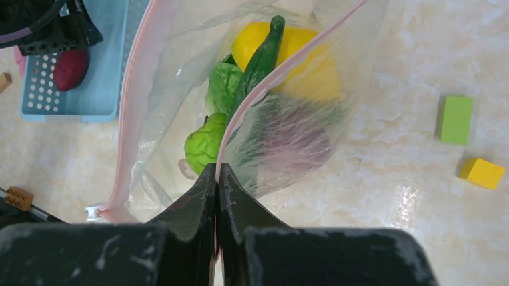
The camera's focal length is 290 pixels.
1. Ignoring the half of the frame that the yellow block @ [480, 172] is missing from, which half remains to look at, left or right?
right
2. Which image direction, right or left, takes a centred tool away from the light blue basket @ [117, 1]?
right
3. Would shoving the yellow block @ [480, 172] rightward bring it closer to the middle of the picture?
no
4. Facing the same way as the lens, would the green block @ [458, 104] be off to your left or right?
right
